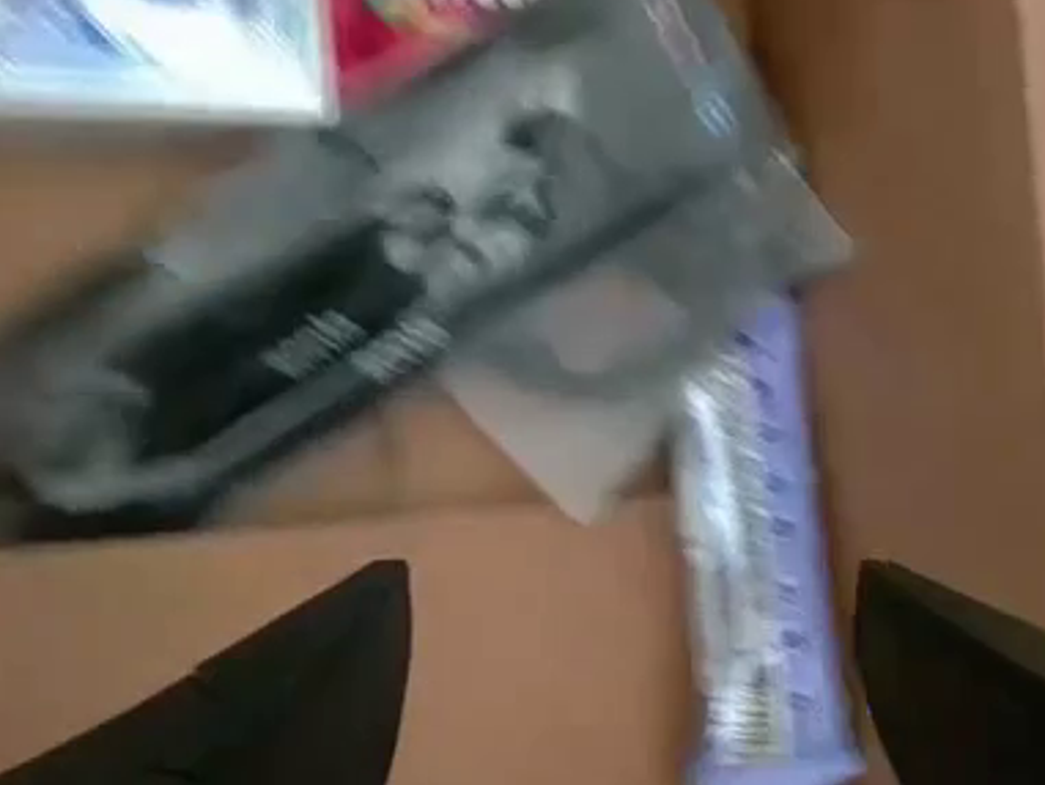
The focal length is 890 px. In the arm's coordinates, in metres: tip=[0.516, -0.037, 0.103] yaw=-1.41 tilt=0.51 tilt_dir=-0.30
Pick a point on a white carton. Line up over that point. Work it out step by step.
White carton: pixel (53, 34)
Going straight down, the gripper lands at: (495, 565)
Gap right in the image ≈ -0.094 m
Gap up in the image ≈ 0.104 m
Image right, in the arm's axes = (cos(yaw), sin(yaw)) = (cos(-1.41), sin(-1.41)) = (0.160, -0.987)
Image up, in the arm's axes = (-sin(yaw), cos(yaw)) = (0.987, 0.160)
Move = gap right × image right + gap up × image up = -0.094 × (0.160, -0.987) + 0.104 × (0.987, 0.160) = (0.088, 0.109) m
Target = tip + move = (0.516, -0.037) + (0.088, 0.109) = (0.604, 0.072) m
Distance to move = √(0.088² + 0.109²) = 0.140 m
Lined up before the move (within 0.02 m)? 0.140 ≥ 0.02, so no
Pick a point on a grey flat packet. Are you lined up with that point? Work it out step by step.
Grey flat packet: pixel (368, 284)
Going straight down, the gripper lands at: (495, 565)
Gap right in the image ≈ -0.031 m
Gap up in the image ≈ 0.062 m
Image right, in the arm's axes = (cos(yaw), sin(yaw)) = (cos(-1.41), sin(-1.41)) = (0.160, -0.987)
Image up, in the arm's axes = (-sin(yaw), cos(yaw)) = (0.987, 0.160)
Move = gap right × image right + gap up × image up = -0.031 × (0.160, -0.987) + 0.062 × (0.987, 0.160) = (0.056, 0.041) m
Target = tip + move = (0.516, -0.037) + (0.056, 0.041) = (0.572, 0.004) m
Distance to move = √(0.056² + 0.041²) = 0.069 m
Lined up (within 0.02 m)? 0.069 ≥ 0.02, so no
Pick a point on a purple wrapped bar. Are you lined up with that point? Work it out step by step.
Purple wrapped bar: pixel (750, 575)
Going straight down, the gripper lands at: (495, 565)
Gap right in the image ≈ 0.057 m
Gap up in the image ≈ -0.002 m
Image right, in the arm's axes = (cos(yaw), sin(yaw)) = (cos(-1.41), sin(-1.41)) = (0.160, -0.987)
Image up, in the arm's axes = (-sin(yaw), cos(yaw)) = (0.987, 0.160)
Move = gap right × image right + gap up × image up = 0.057 × (0.160, -0.987) + (-0.002) × (0.987, 0.160) = (0.007, -0.057) m
Target = tip + move = (0.516, -0.037) + (0.007, -0.057) = (0.523, -0.094) m
Distance to move = √(0.007² + (-0.057)²) = 0.057 m
Lined up (within 0.02 m)? 0.057 ≥ 0.02, so no
